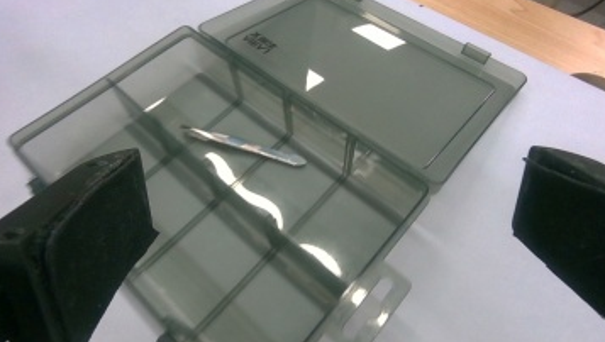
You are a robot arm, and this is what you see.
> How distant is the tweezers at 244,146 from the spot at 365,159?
8.1 centimetres.
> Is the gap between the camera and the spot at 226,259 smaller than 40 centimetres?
Yes.
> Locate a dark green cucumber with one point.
I don't see any dark green cucumber in this image.
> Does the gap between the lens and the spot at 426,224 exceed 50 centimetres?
No.
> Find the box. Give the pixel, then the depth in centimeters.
370,92, 26.3 centimetres
